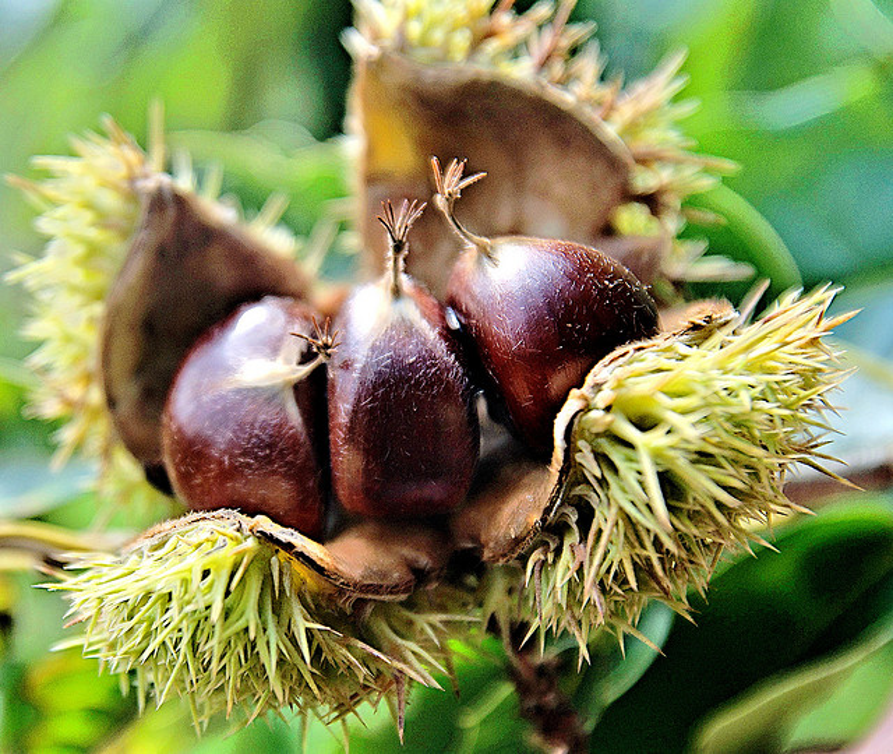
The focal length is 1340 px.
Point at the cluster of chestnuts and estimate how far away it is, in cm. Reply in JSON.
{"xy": [392, 377], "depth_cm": 12.8}
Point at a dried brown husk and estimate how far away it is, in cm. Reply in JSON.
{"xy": [176, 302], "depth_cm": 15.2}
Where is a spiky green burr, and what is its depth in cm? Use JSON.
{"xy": [249, 624], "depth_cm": 11.9}
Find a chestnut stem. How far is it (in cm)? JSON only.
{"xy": [449, 198], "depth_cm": 12.7}
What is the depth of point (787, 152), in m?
0.175
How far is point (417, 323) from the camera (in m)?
0.130
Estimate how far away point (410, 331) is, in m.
0.130
